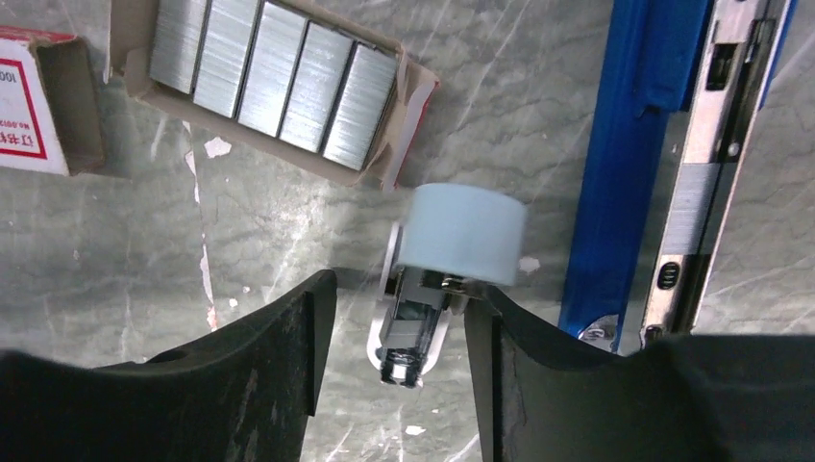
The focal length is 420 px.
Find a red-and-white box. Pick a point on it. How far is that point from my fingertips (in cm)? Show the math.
Where the fingertips would meet: at (398, 281), depth ~ 14.9 cm
Red-and-white box: at (52, 143), depth ~ 11.8 cm
Ahead = object depth - fingertip depth = 11.8 - 14.9 = -3.1 cm
Right of the fingertips ~ -9.8 cm
Down from the fingertips ~ -4.3 cm
Distance = sqrt(ahead**2 + right**2 + down**2) = sqrt((-3.1)**2 + (-9.8)**2 + (-4.3)**2) = 11.1 cm
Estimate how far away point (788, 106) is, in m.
0.124
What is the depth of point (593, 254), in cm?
13.8
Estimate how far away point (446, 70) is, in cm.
12.3
